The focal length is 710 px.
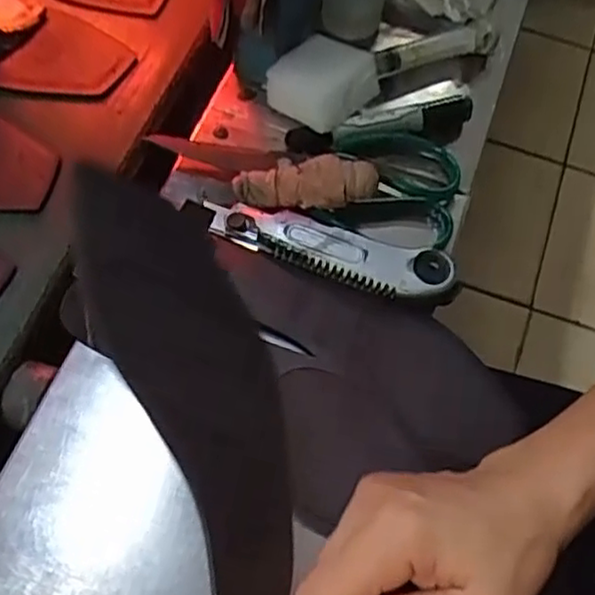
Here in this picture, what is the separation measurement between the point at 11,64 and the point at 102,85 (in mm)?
72

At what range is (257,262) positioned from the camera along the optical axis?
17.86 inches

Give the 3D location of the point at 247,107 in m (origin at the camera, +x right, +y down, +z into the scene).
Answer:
(-0.036, -0.140, 0.533)

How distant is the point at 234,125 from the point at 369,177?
124 mm

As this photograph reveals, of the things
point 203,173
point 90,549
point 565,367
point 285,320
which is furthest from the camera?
point 565,367

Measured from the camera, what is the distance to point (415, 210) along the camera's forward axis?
0.489 meters

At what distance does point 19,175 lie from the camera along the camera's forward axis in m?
0.491

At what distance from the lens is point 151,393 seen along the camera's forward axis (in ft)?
0.813

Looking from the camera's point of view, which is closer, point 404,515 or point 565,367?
point 404,515

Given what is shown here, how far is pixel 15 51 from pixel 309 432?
37.8 centimetres

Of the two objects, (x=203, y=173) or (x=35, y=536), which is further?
(x=203, y=173)

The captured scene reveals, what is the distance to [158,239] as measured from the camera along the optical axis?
311mm

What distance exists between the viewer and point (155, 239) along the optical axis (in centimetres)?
30.9

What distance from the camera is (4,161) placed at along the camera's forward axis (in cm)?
49.8

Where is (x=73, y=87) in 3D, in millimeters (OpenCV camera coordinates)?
(-169, -158, 553)

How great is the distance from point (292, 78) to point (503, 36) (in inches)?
7.53

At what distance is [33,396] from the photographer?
0.432 meters

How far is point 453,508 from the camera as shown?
269 millimetres

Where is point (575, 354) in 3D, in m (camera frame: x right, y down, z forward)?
(0.607, 0.125, 1.510)

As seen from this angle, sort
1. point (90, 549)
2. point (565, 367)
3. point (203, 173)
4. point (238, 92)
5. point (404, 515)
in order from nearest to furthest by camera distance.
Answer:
point (404, 515) < point (90, 549) < point (203, 173) < point (238, 92) < point (565, 367)

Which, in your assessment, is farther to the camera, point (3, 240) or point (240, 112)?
point (240, 112)

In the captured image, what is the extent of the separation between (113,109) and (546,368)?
1.247 m

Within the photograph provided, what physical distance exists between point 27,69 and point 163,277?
33.7 centimetres
